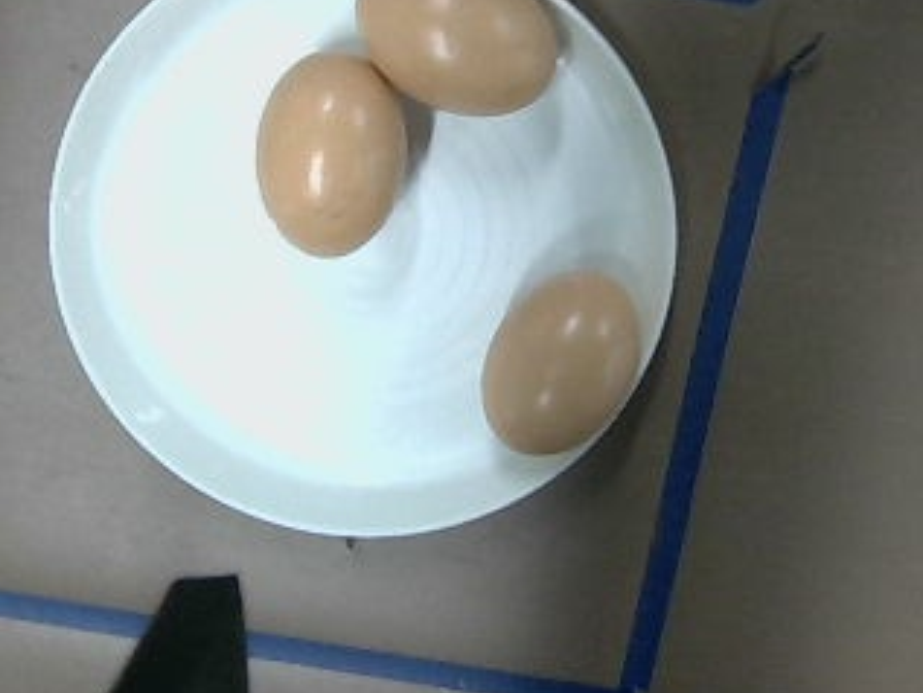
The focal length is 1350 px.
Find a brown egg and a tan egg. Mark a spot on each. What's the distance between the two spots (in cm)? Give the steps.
Brown egg: at (455, 27), depth ≈ 36.2 cm
Tan egg: at (563, 347), depth ≈ 38.3 cm
Difference in the image plane ≈ 9.4 cm
Depth difference = 38.3 - 36.2 = 2.1 cm
Total distance = √(difference in the image plane² + depth difference²) = √(9.4² + 2.1²) = 9.6 cm
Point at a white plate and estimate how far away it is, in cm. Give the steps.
Position in the image: (307, 388)
Opposite edges: (50, 230), (674, 230)
Apparent size = 674 - 50 = 624 px
True size ≈ 18.5 cm
Depth = focal length × true size / apparent size = 1350 × 18.5 / 624 = 40.0 cm
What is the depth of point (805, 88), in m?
0.402
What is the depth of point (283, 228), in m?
0.373
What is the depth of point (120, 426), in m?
0.427
